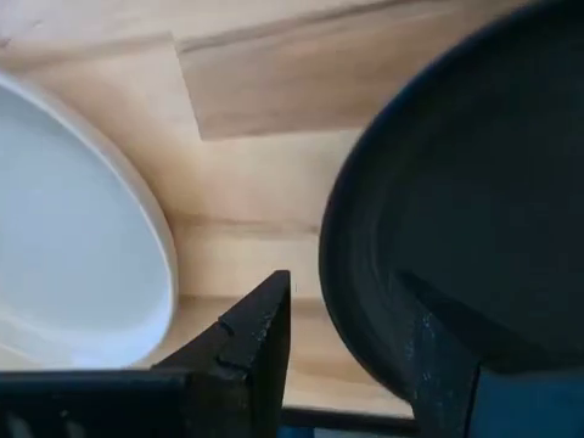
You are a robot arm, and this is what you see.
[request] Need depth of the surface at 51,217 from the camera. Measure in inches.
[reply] 8.5
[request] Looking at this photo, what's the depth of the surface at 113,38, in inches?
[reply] 6.3
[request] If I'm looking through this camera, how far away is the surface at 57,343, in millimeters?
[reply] 266
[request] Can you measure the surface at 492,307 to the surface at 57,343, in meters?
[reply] 0.267
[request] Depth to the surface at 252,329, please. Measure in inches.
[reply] 2.8
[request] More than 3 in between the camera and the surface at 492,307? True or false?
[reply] true
